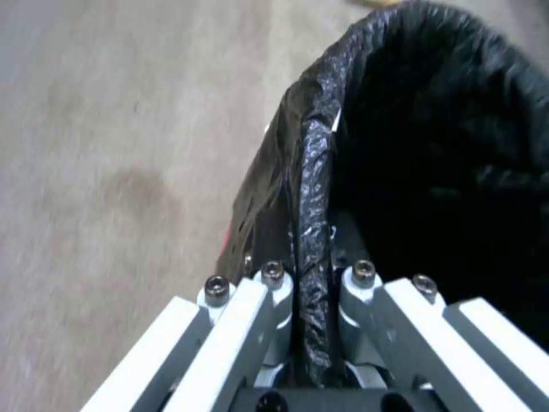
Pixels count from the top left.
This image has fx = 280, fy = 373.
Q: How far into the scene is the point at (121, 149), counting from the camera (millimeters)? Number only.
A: 404
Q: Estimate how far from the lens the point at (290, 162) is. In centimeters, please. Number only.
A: 11
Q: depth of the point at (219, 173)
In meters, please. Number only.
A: 0.42
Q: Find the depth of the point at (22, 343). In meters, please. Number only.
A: 0.31
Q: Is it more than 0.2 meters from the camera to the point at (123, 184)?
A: yes
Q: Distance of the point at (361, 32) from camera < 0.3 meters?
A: yes
